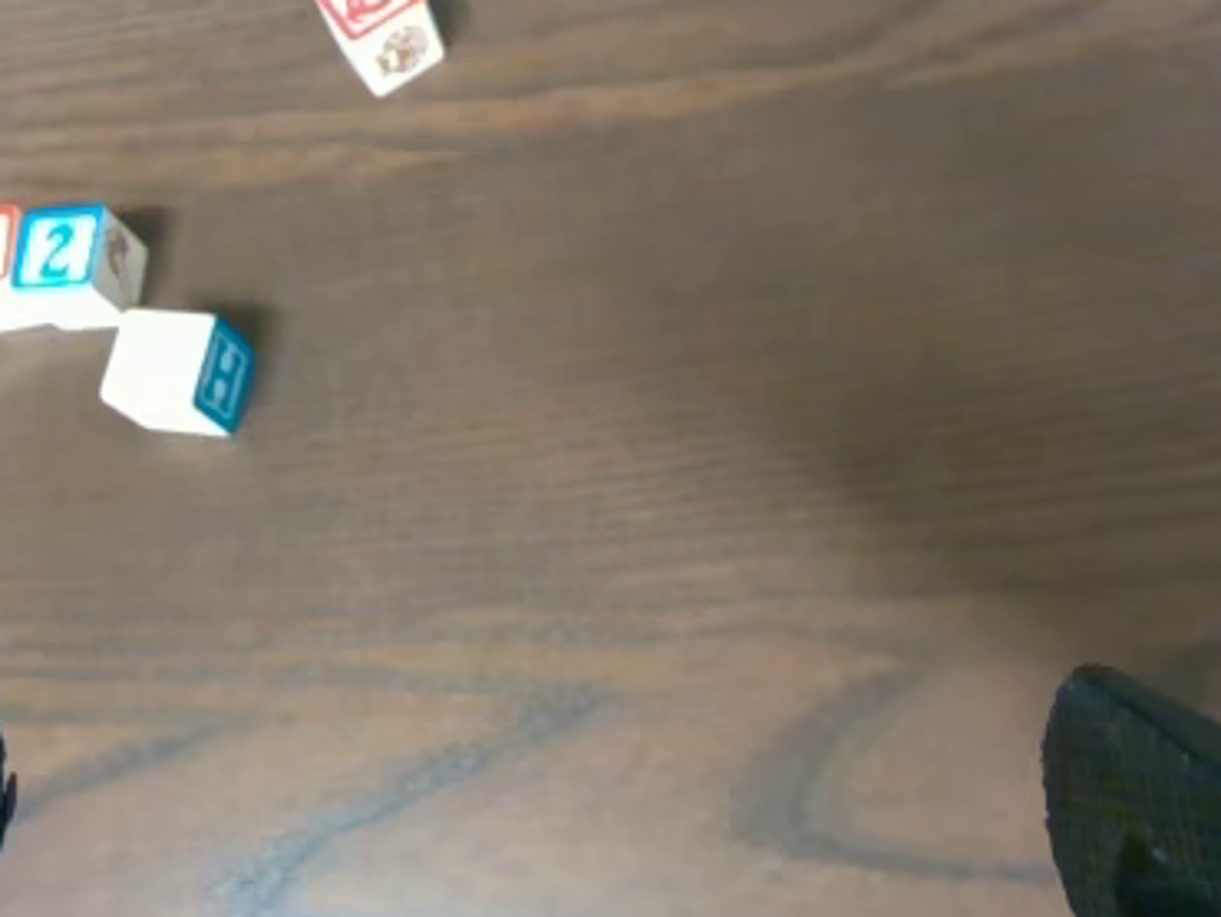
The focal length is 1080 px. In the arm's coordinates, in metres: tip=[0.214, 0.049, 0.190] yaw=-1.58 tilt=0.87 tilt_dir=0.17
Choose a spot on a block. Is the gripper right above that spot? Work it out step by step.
Block: pixel (176, 380)
Going straight down, the gripper lands at: (667, 813)
Error right in the picture ≈ -0.135 m
Error up in the picture ≈ 0.117 m
Picture right, in the arm's axes = (cos(yaw), sin(yaw)) = (cos(-1.58), sin(-1.58)) = (-0.009, -1.000)
Picture up, in the arm's axes = (-sin(yaw), cos(yaw)) = (1.000, -0.009)
Move = error right × picture right + error up × picture up = -0.135 × (-0.009, -1.000) + 0.117 × (1.000, -0.009) = (0.118, 0.134) m
Target = tip + move = (0.214, 0.049) + (0.118, 0.134) = (0.332, 0.183) m
Distance to move = √(0.118² + 0.134²) = 0.179 m
Lined up (within 0.02 m)? 0.179 ≥ 0.02, so no
